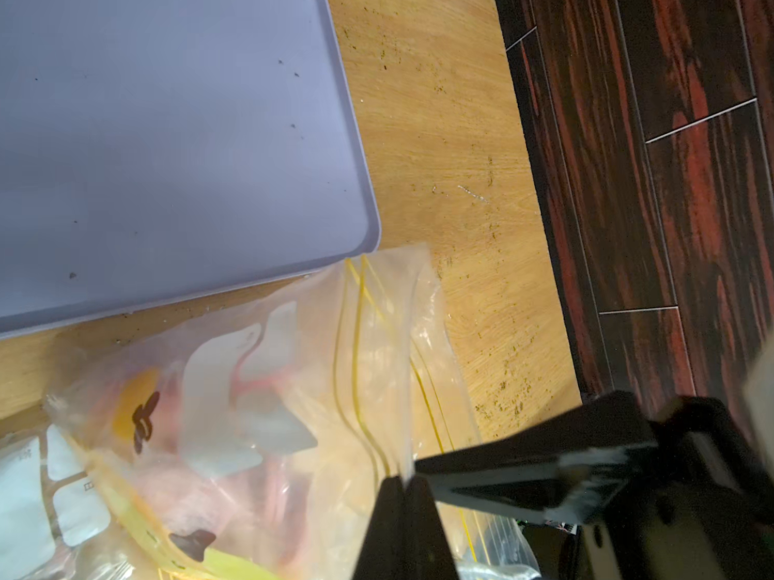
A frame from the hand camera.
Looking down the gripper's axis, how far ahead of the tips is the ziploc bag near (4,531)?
Approximately 3.1 centimeters
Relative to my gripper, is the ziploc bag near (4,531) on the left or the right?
Left
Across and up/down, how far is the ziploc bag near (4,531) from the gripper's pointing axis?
17.3 centimeters left and 6.7 centimeters down
